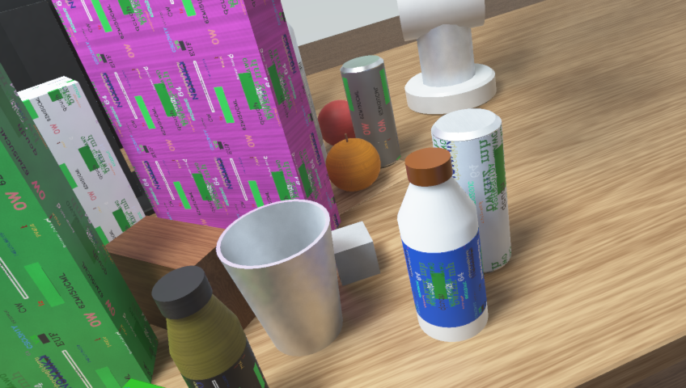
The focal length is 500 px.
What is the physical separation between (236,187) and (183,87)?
10.8 centimetres

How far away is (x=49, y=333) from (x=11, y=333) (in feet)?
0.080

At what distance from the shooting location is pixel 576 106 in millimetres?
665

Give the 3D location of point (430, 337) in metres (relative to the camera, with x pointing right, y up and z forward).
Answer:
(0.067, -0.110, 0.379)

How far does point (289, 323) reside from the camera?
36.7 centimetres

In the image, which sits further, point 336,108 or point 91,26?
point 336,108

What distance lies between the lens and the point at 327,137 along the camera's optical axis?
693mm

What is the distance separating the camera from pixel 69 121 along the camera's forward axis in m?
0.477

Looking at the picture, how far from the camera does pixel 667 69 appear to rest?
69.9 cm

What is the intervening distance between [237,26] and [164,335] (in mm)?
280

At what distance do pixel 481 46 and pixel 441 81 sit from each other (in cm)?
31.5

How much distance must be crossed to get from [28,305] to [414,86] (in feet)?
1.941

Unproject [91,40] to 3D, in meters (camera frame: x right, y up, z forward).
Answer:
(-0.235, 0.143, 0.461)

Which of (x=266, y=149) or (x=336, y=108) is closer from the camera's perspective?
(x=266, y=149)

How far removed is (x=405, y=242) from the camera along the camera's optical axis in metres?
0.345

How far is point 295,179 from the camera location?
46.3 cm

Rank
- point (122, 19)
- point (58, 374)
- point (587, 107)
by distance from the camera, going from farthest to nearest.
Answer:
point (587, 107)
point (122, 19)
point (58, 374)

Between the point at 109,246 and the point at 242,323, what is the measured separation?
13.5cm

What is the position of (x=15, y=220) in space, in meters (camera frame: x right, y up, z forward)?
(-0.211, -0.017, 0.319)

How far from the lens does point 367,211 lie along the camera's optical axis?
55.5 centimetres

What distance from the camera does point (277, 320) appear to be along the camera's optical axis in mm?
367

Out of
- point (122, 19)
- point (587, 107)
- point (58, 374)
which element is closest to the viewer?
point (58, 374)
